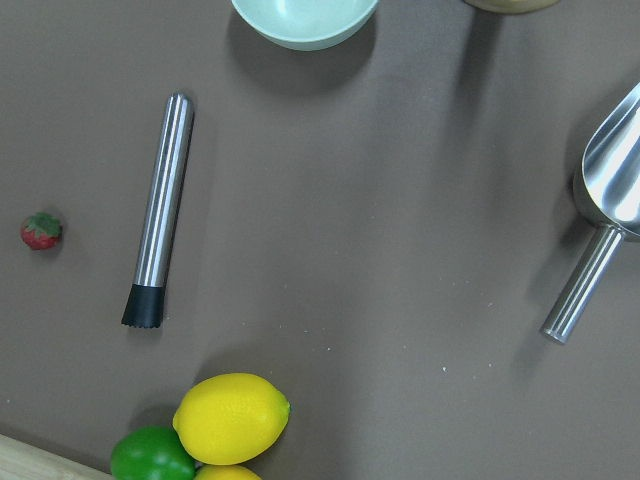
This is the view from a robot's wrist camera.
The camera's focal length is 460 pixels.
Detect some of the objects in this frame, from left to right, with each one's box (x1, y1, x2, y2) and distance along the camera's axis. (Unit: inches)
- red strawberry: [20, 212, 62, 250]; 15.8 in
- green lime: [111, 426, 195, 480]; 14.2 in
- metal muddler: [122, 93, 194, 328]; 15.4 in
- yellow lemon: [173, 373, 290, 465]; 13.5 in
- metal ice scoop: [542, 84, 640, 344]; 13.9 in

